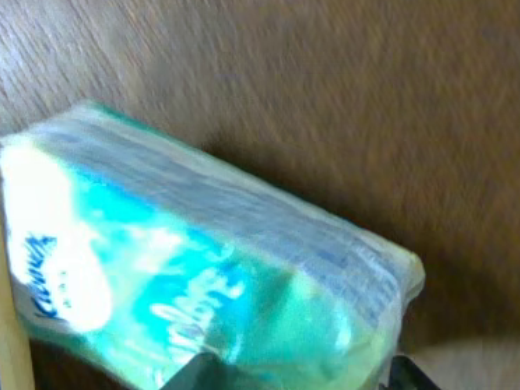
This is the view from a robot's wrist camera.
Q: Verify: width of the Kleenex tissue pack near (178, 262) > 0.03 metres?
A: Yep.
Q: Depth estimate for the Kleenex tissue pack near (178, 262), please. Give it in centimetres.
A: Its depth is about 8.3 centimetres.
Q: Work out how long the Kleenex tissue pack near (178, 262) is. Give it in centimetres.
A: Somewhere around 8.0 centimetres.
